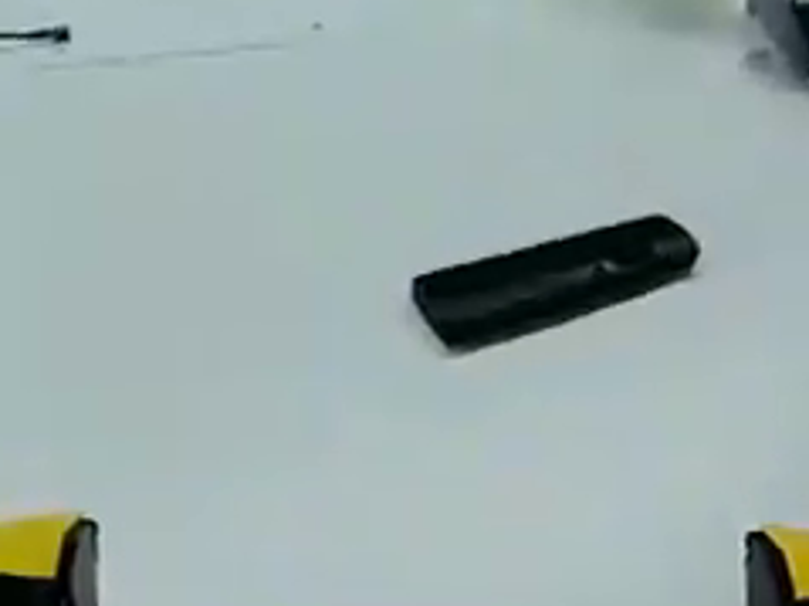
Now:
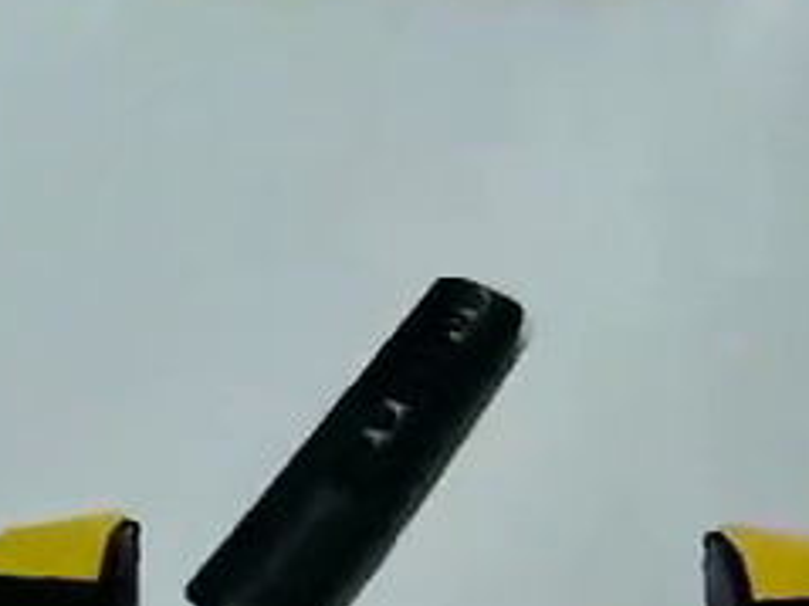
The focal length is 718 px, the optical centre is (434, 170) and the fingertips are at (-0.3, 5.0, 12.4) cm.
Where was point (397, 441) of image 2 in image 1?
[588, 282]
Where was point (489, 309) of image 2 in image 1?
[682, 246]
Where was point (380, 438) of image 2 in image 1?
[580, 269]
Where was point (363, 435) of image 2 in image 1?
[570, 263]
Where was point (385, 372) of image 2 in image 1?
[602, 240]
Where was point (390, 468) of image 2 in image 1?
[579, 286]
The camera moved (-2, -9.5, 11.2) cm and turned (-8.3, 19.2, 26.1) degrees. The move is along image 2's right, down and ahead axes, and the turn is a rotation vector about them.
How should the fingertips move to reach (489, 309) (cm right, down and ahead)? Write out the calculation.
Match in image 1: (682, 246)
Lens distortion: small
With the camera's turn undone = (682, 246) rotated by (8.3, -19.2, -26.1) degrees = (425, 85)
Parallax in y = 85 - 309 = -224 px
Pixels from centre = 85 - 170 = -85 px
Depth = (focal length * move down - pixels from centre * move ahead) / parallax = (718 * (-9.5) - (-85) * 11.2) / (-224) = (-6821 - (-952)) / (-224) = -5869 / (-224) = 26.2 cm
Right of the camera = (x - centre x) * depth / focal length = (489 - 434) * 26.2 / 718 = 2.0 cm
Down from the camera = (y - centre y) * depth / focal length = (309 - 170) * 26.2 / 718 = 5.1 cm
Offset = (right, down, depth) - fingertips = (2.0, 5.1, 26.2) - (-0.3, 5.0, 12.4) = (2.3, 0.1, 13.8) cm
Would the fingertips close on that exact spot? no
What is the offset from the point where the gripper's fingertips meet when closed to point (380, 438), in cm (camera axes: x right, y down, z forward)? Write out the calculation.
Match in image 1: (580, 269)
Lens distortion: small
With the camera's turn undone = (580, 269) rotated by (8.3, -19.2, -26.1) degrees = (349, 147)
Parallax in y = 147 - 438 = -291 px
Pixels from centre = 147 - 170 = -23 px
Depth = (focal length * move down - pixels from centre * move ahead) / parallax = (718 * (-9.5) - (-23) * 11.2) / (-291) = (-6821 - (-257.6)) / (-291) = -6563.4 / (-291) = 22.6 cm
Right of the camera ≈ -1.8 cm
Down from the camera ≈ 8.8 cm
Offset = (right, down, depth) - fingertips = (-1.8, 8.8, 22.6) - (-0.3, 5.0, 12.4) = (-1.5, 3.8, 10.2) cm
Would the fingertips close on that exact spot? no
